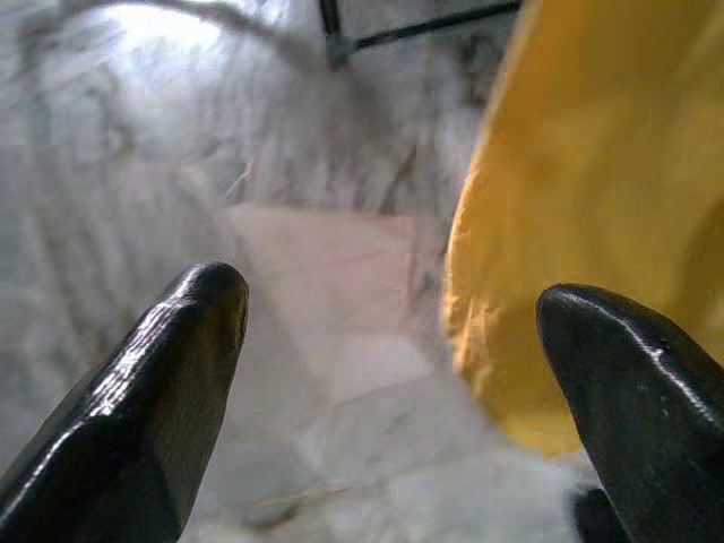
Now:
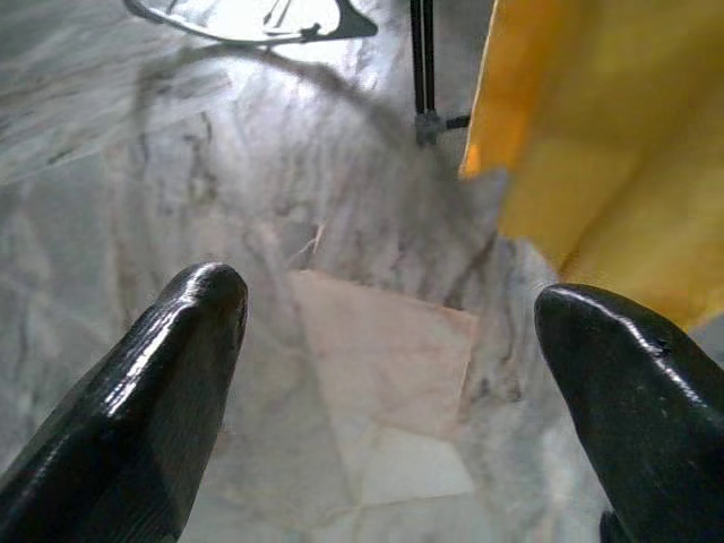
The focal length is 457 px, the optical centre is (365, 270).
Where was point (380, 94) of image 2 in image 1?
[287, 25]
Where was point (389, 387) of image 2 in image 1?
[341, 296]
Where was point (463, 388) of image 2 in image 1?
[409, 284]
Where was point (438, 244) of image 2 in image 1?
[365, 160]
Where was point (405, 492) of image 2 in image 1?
[371, 385]
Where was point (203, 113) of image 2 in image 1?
[103, 65]
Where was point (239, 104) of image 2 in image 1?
[141, 52]
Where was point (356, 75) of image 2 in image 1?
[259, 10]
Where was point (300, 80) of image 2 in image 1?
[201, 21]
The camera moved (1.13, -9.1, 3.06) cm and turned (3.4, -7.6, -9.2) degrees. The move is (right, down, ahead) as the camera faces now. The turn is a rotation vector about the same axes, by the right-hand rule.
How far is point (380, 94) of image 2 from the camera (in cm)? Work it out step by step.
In image 1: (287, 25)
Lens distortion: small
With the camera's turn undone = (287, 25) rotated by (-3.4, 7.6, 9.2) degrees = (386, 56)
Disparity in y = 56 - 94 = -38 px
Pixels from centre = 56 - 270 = -214 px
Depth = (focal length * move down - pixels from centre * move ahead) / disparity = (457 * (-9.1) - (-214) * 3.06) / (-38) = (-4158.7 - (-654.84)) / (-38) = -3503.86 / (-38) = 92.2 cm
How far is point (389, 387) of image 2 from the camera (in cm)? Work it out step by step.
In image 1: (341, 296)
Lens distortion: small
With the camera's turn undone = (341, 296) rotated by (-3.4, 7.6, 9.2) degrees = (395, 324)
Disparity in y = 324 - 387 = -63 px
Pixels from centre = 324 - 270 = 54 px
Depth = (focal length * move down - pixels from centre * move ahead) / disparity = (457 * (-9.1) - 54 * 3.06) / (-63) = (-4158.7 - 165.24) / (-63) = -4323.94 / (-63) = 68.6 cm
